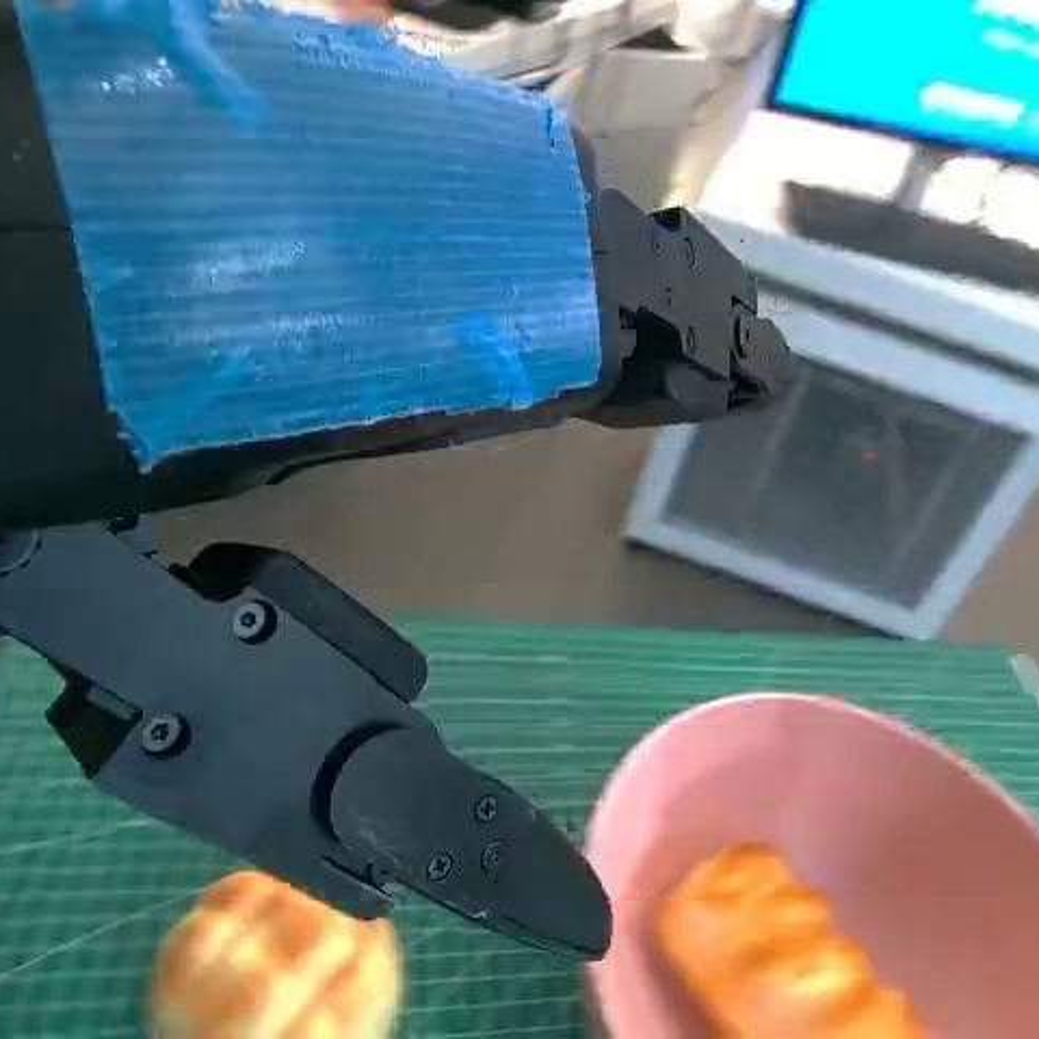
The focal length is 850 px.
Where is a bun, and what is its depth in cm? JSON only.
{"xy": [273, 966], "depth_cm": 26.1}
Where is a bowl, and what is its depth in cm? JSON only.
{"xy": [992, 869], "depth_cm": 33.6}
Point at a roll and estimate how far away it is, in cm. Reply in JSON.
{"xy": [786, 962], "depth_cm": 30.4}
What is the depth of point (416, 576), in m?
1.471
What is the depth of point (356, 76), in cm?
6.2
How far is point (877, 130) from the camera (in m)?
1.052
